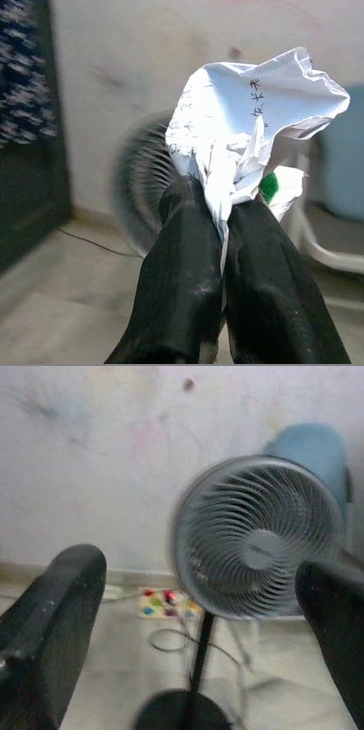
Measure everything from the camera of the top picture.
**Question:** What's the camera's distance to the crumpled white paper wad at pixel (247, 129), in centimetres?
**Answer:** 10.4cm

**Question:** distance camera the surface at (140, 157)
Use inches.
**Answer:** 18.9in

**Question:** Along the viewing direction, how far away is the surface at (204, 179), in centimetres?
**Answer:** 8.0cm

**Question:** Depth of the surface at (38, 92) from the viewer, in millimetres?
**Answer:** 1056mm

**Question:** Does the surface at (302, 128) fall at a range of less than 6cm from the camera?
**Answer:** No

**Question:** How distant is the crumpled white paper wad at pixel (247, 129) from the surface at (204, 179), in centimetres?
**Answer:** 3.3cm

